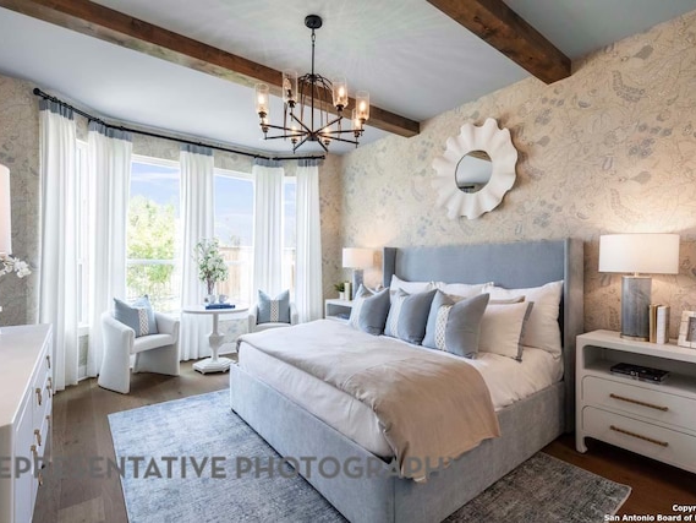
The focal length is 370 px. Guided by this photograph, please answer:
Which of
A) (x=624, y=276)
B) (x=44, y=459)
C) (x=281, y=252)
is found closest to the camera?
(x=44, y=459)

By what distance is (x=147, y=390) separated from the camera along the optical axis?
3.51 meters

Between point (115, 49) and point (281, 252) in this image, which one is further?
point (281, 252)

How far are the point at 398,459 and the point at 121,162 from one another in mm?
4127

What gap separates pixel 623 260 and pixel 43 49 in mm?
4250

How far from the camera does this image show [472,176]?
11.5 feet

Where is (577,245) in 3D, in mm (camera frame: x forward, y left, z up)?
(2680, -1679, 115)

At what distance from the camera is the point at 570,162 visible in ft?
9.30

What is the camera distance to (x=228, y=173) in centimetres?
487

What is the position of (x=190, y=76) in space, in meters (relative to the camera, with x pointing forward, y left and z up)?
(3.08, 1.33, 1.56)

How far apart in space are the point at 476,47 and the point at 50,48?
123 inches

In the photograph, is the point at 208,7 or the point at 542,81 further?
the point at 542,81

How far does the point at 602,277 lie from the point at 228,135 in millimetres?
4147

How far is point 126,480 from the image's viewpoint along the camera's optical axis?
2.09 metres

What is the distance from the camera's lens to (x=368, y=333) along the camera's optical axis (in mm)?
3016

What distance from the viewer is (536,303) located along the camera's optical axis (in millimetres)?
2665

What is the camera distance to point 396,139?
4394 mm

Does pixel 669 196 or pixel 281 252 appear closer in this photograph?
pixel 669 196

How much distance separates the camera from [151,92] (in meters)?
3.36

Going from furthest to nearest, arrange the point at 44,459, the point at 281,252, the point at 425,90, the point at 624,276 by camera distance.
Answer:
1. the point at 281,252
2. the point at 425,90
3. the point at 624,276
4. the point at 44,459

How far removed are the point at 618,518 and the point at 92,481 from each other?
9.15ft

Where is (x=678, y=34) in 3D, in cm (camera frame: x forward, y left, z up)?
(233, -209, 143)

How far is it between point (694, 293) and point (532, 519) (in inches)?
68.2
